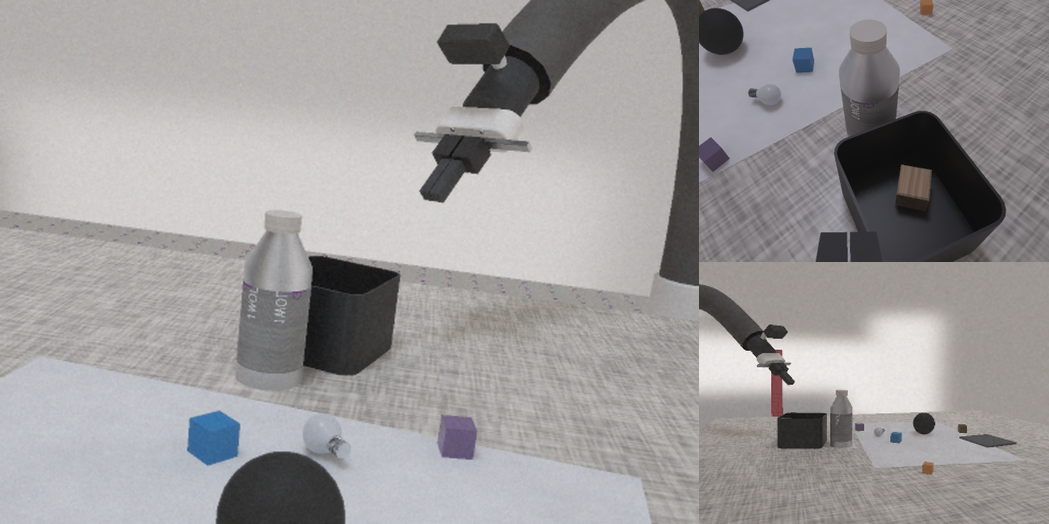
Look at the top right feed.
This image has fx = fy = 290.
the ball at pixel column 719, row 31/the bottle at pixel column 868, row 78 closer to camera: The bottle.
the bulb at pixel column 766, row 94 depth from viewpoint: 350 millimeters.
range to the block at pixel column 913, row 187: 274 millimeters.
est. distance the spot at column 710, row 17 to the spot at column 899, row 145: 314 millimeters.
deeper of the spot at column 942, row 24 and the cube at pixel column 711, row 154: The spot at column 942, row 24.
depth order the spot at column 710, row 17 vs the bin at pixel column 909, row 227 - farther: The spot at column 710, row 17.
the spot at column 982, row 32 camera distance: 455 millimeters.
